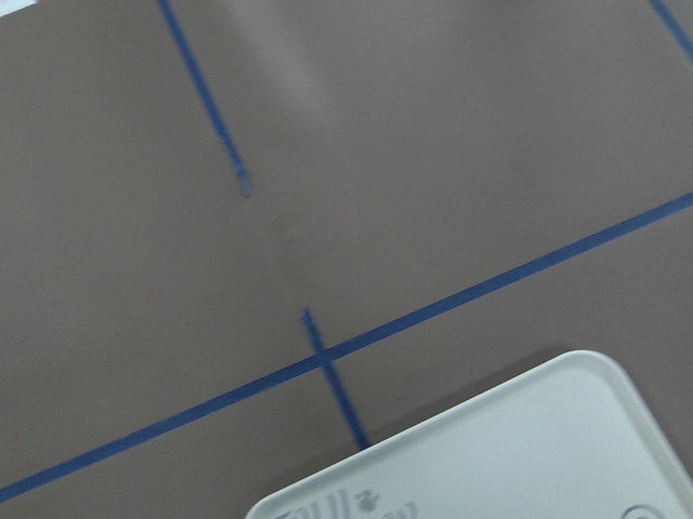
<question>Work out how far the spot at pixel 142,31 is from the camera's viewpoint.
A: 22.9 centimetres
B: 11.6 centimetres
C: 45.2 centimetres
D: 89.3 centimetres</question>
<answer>C</answer>
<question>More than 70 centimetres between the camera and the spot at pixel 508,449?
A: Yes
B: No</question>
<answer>B</answer>
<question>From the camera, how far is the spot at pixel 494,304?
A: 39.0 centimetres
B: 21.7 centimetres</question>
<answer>A</answer>
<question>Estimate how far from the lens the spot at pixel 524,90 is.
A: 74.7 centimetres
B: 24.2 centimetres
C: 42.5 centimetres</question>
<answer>C</answer>
